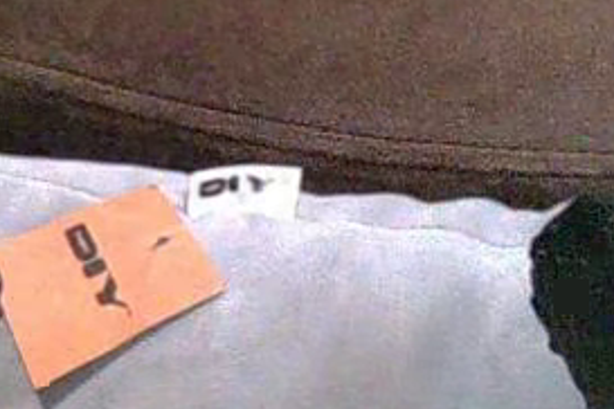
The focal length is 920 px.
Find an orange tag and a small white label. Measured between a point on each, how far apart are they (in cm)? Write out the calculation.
Orange tag: at (115, 268), depth ≈ 23.0 cm
Small white label: at (230, 189), depth ≈ 24.0 cm
Difference across the image ≈ 3.5 cm
Depth difference = 24.0 − 23.0 = 1.0 cm
Distance = √(difference across the image² + depth difference²) = √(3.5² + 1.0²) = 3.6 cm
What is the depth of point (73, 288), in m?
0.229
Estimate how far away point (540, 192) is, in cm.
25.6
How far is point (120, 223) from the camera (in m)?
0.239
